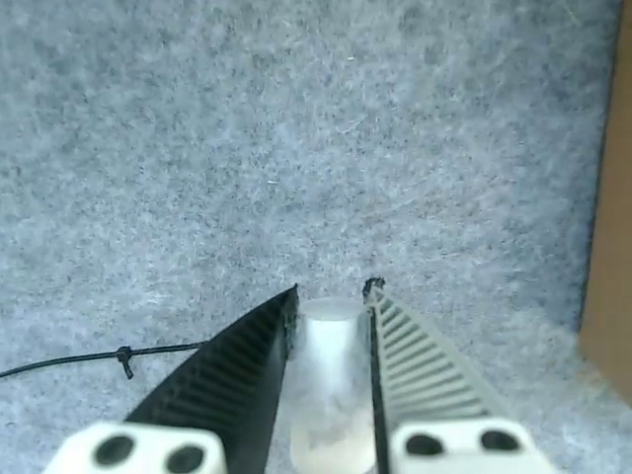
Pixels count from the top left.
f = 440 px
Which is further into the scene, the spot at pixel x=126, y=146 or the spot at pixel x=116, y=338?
The spot at pixel x=116, y=338
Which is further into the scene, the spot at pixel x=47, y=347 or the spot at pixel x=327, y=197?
The spot at pixel x=47, y=347
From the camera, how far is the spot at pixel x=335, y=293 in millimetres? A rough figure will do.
161 millimeters
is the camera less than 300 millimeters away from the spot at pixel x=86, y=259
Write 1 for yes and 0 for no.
1
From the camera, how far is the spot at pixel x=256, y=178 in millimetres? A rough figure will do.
147 millimeters
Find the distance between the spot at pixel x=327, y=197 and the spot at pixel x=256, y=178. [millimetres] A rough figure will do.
24 millimeters
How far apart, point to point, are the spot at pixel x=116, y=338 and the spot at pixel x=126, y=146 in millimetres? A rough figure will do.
77 millimeters
